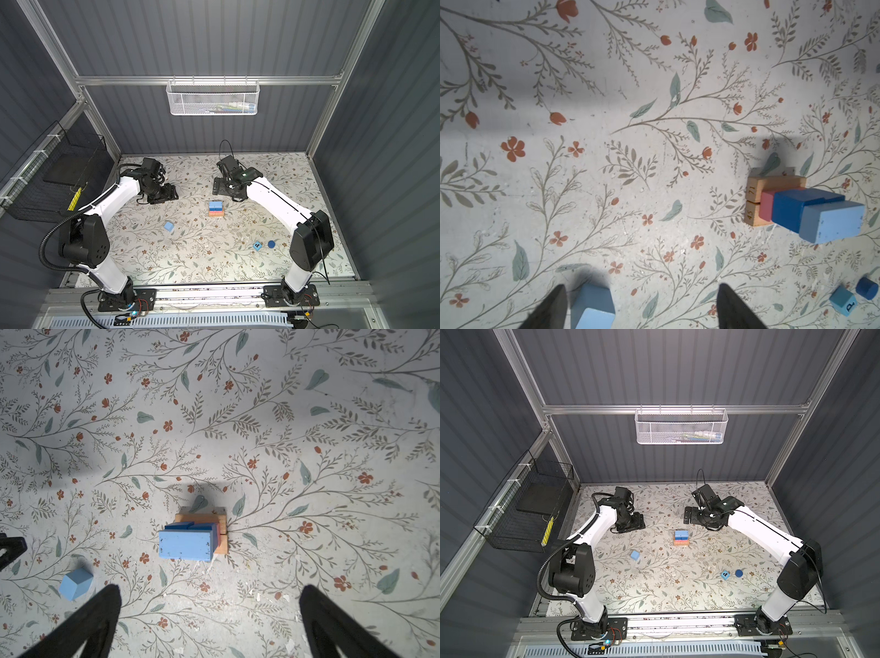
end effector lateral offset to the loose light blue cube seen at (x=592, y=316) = 1.6 inches left
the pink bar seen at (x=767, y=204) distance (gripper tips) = 7.5 inches
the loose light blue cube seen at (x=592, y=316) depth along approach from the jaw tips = 2.0 inches
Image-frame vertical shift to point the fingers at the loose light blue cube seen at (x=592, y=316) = down
